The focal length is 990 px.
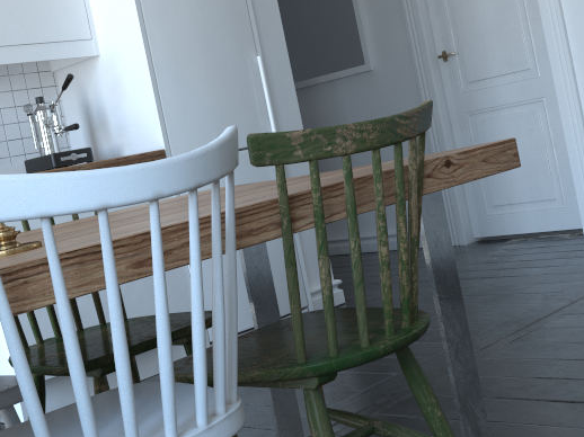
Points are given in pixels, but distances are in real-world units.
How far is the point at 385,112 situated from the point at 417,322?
4.48 metres

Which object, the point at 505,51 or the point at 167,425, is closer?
the point at 167,425

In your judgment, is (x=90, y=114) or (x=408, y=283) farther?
(x=90, y=114)

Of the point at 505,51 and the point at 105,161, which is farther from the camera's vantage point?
the point at 505,51

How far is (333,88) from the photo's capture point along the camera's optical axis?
6.43m

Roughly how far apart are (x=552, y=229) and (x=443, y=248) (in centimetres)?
360

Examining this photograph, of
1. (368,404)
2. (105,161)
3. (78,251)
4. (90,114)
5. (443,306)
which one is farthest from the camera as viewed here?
(90,114)

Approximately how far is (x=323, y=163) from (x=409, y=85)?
950 mm

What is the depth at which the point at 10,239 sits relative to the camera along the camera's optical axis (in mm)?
1653

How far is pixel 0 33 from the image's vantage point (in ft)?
13.0

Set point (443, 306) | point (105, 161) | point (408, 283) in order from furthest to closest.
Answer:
1. point (105, 161)
2. point (443, 306)
3. point (408, 283)

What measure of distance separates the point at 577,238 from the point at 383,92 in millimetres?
1582

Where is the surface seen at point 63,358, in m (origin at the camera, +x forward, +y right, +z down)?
(2.19, -0.49, 0.30)

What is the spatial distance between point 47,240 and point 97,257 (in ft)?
0.47

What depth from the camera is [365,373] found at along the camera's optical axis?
10.9 feet

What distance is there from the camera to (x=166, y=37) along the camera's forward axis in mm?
4103

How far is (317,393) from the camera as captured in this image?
1.67 metres

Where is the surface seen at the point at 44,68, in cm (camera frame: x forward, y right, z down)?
(452, -111, -68)

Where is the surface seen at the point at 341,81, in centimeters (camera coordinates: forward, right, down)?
(637, 32, -89)

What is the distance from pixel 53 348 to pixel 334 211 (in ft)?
3.20

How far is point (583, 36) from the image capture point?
507 cm

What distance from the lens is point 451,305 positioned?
2.09m

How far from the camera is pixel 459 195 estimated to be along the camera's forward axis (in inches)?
231
